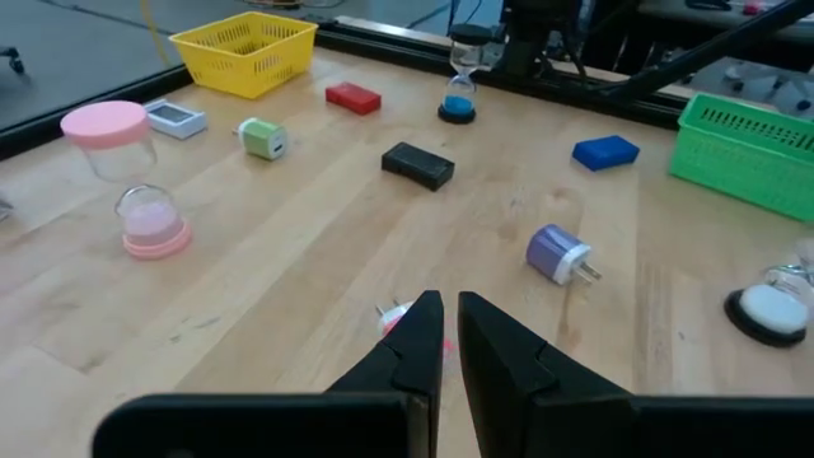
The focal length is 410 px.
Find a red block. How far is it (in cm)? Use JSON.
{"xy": [346, 94], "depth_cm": 48.4}
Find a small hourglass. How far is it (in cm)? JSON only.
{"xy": [471, 36], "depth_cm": 43.6}
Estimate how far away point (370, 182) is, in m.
0.38
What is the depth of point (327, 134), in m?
0.44
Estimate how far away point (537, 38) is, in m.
0.54
